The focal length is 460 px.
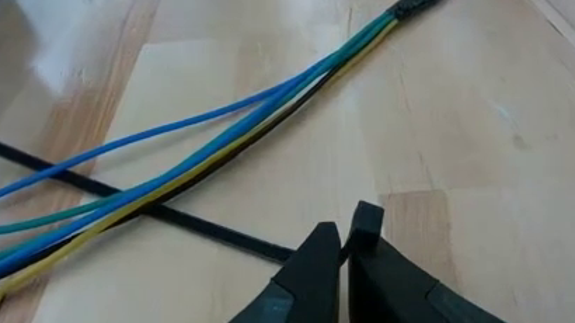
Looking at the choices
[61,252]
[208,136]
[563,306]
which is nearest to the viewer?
[563,306]

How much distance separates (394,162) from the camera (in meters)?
0.154

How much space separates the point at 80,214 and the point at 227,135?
0.179ft

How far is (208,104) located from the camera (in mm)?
182

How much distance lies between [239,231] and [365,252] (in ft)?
0.203

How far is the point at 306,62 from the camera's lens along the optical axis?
0.196 metres

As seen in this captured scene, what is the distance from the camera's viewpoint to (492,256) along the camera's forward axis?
0.416ft

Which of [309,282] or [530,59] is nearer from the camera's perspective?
[309,282]

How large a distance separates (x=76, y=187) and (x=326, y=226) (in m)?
0.099

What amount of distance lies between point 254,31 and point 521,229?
5.78 inches

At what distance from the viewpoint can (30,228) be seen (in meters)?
0.148

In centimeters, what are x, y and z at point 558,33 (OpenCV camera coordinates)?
(11.9, -5.6, 19.5)

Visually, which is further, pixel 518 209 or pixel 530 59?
pixel 530 59

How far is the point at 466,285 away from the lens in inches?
4.75

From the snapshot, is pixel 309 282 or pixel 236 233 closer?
pixel 309 282

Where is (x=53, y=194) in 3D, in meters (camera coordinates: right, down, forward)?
(-0.081, 0.011, 0.158)

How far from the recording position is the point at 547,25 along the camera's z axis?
200mm

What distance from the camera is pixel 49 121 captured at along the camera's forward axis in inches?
7.22

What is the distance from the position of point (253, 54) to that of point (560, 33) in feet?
0.445

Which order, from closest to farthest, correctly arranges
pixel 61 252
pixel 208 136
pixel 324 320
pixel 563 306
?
pixel 324 320 < pixel 563 306 < pixel 61 252 < pixel 208 136

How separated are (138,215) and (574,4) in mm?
215

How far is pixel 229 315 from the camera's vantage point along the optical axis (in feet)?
0.408

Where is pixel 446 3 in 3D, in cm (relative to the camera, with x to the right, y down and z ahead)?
(7.9, -7.8, 22.3)
